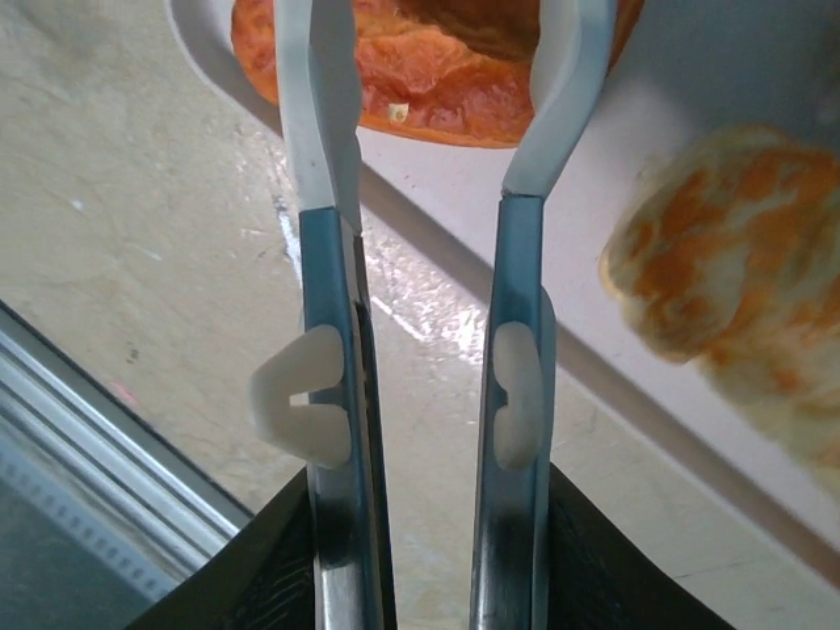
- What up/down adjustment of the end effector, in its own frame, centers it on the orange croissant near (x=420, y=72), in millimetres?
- 66 millimetres up
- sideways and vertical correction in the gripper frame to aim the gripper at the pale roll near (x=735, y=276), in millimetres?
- 71 millimetres right and 25 millimetres up
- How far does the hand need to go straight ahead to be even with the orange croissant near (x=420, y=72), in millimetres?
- 82 millimetres
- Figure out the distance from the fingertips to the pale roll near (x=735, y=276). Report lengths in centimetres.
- 8.6 centimetres
